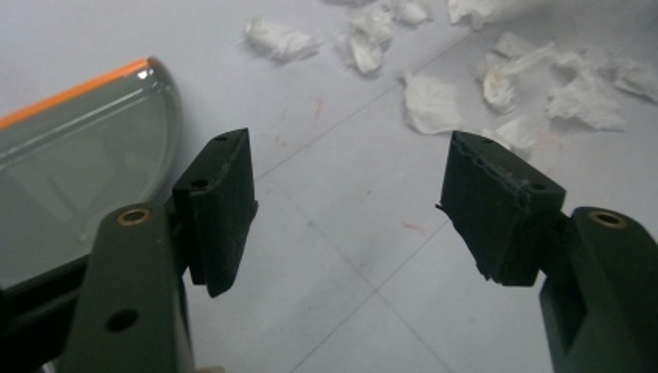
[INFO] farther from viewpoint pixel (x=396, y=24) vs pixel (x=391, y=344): Pixel (x=396, y=24).
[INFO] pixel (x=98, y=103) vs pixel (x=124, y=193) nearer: Pixel (x=124, y=193).
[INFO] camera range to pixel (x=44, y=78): 24.1 cm.
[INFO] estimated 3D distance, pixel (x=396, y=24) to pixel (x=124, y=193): 23.7 cm.
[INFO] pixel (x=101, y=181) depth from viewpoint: 19.8 cm.
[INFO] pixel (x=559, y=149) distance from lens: 21.4 cm.
